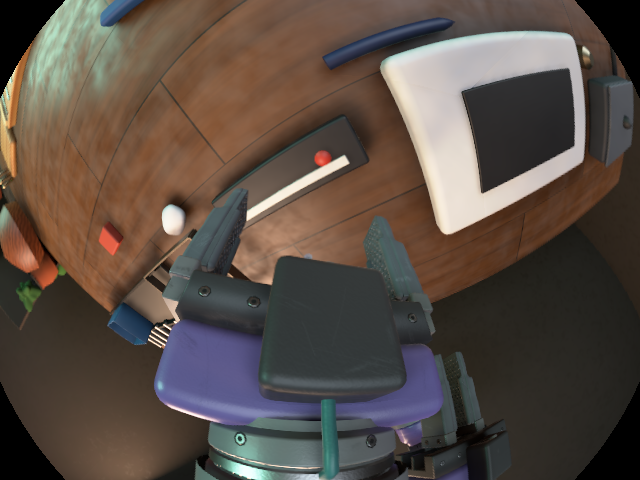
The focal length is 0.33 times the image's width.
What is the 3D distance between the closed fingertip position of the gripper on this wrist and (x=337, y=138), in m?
0.084

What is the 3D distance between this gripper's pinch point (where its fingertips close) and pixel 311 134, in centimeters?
8.4

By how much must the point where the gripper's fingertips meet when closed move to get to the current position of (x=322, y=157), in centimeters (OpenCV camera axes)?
(1.0, -6.0, 3.1)

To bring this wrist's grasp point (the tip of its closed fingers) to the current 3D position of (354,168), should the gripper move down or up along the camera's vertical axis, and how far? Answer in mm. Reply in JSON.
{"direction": "up", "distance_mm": 54}

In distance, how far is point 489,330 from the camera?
119.9 cm

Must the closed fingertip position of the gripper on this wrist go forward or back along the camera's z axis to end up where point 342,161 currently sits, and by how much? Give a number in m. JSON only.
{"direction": "forward", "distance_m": 0.035}

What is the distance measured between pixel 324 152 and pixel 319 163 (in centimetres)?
1.2

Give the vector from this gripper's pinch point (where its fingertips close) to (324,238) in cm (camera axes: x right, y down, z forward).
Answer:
(1.4, 1.5, 12.7)

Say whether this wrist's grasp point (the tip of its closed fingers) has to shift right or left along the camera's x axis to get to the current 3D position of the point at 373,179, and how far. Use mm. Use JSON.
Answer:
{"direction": "right", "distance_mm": 69}

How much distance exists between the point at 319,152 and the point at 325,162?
0.44 inches

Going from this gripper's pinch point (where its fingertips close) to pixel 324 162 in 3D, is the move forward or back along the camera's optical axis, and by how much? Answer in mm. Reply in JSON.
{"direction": "forward", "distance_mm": 34}

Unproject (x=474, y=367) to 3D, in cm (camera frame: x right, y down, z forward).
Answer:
(117.2, 96.8, 108.7)

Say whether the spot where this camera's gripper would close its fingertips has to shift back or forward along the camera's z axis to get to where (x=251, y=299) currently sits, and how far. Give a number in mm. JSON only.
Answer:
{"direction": "back", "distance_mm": 91}

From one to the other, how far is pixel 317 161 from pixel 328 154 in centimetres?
1.2

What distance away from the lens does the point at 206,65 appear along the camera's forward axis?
139mm

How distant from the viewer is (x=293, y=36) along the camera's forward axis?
0.129 m

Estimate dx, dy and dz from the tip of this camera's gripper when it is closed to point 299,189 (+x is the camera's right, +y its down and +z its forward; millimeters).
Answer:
(-13, -35, 55)

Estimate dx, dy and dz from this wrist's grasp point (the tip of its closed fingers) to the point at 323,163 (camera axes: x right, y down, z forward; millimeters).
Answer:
(11, -56, 35)

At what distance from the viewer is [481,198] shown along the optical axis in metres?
0.197

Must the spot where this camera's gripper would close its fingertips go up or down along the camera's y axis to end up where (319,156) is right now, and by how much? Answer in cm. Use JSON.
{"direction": "up", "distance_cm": 6.1}
